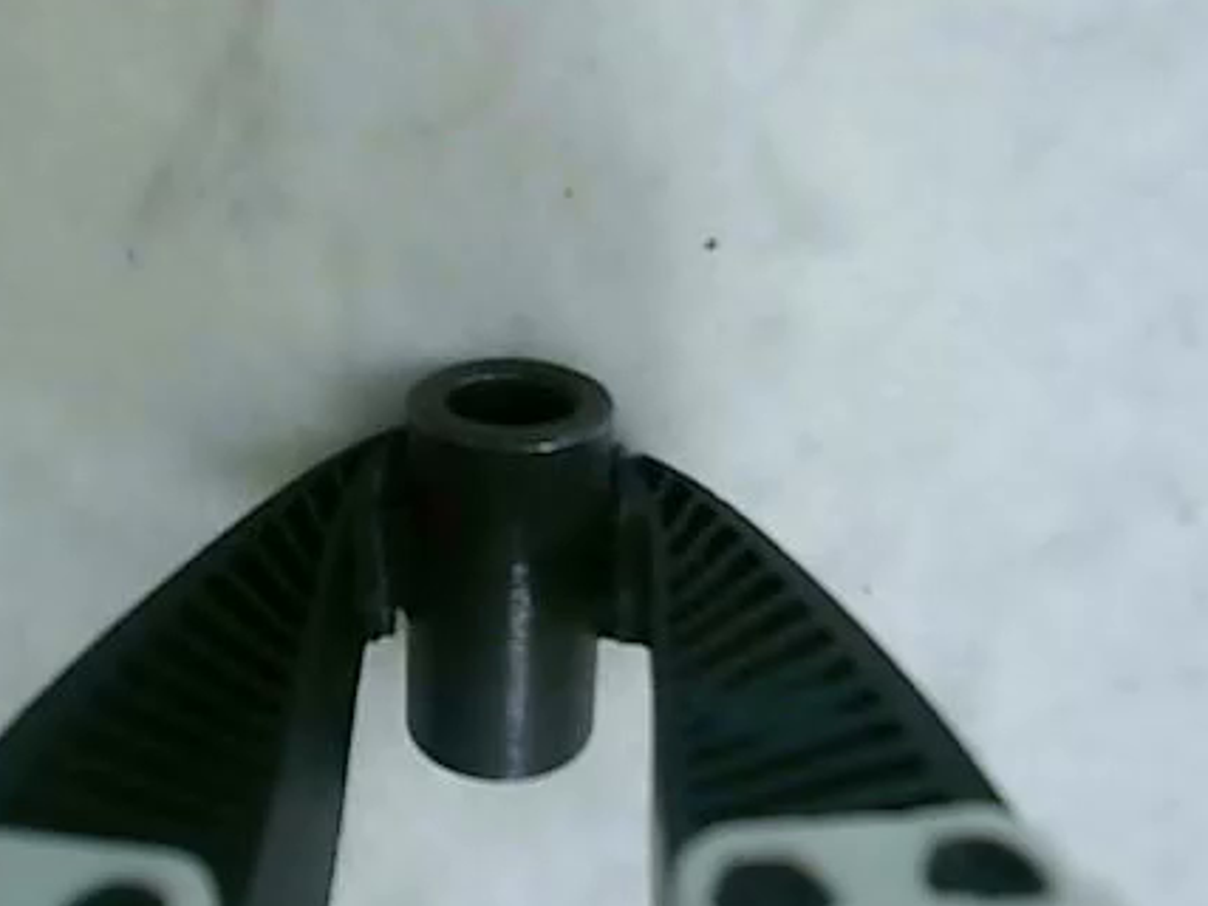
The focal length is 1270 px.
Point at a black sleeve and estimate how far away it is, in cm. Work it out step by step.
Position in the image: (507, 604)
Endpoints: (510, 780), (520, 361)
Size in pixels = √((520 - 510)² + (780 - 361)²) = 419 px
Actual size ≈ 3.8 cm
Distance from the camera = focal length · actual size / size in pixels = 1270 · 3.8 / 419 = 11.5 cm
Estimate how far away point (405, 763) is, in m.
0.13
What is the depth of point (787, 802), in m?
0.08
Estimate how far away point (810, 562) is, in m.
0.12
